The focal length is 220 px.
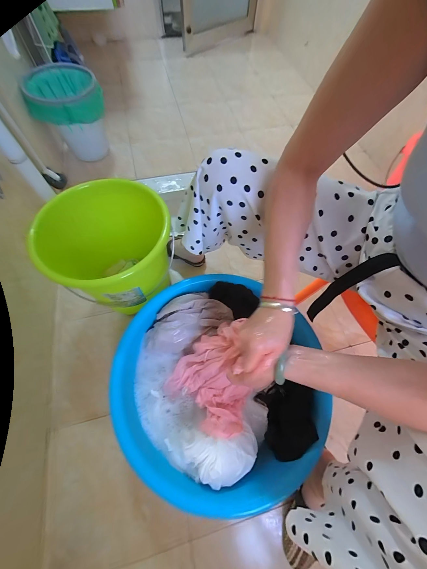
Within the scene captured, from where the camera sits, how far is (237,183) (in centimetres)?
37.0

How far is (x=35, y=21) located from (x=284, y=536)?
1.877 meters

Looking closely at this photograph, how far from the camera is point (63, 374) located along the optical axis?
60.5cm

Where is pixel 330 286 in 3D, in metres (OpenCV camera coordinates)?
(0.249, 0.005, 0.459)

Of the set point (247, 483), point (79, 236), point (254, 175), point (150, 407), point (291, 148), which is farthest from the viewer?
point (79, 236)

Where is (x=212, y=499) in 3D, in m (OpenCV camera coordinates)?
(-0.002, 0.406, 0.409)

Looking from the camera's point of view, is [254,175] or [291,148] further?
[254,175]

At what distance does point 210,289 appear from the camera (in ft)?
2.000

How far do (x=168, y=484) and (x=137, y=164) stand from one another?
4.052 ft

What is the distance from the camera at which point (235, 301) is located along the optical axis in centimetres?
60.3

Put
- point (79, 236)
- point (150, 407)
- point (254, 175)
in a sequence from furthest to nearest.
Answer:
point (79, 236), point (150, 407), point (254, 175)

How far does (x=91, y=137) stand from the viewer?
92.1 cm

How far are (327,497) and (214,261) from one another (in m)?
0.688

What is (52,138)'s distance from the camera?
92.9 centimetres

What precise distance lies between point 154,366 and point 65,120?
3.447 ft

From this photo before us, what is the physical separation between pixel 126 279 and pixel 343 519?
571 millimetres

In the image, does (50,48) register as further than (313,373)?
Yes

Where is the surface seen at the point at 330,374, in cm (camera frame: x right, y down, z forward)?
(16.2, 12.4, 29.9)

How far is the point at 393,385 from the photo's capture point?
10.02 inches

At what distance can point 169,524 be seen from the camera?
0.508m

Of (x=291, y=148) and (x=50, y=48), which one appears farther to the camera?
(x=50, y=48)

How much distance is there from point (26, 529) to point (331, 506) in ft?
2.229

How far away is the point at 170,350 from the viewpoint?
0.548 metres
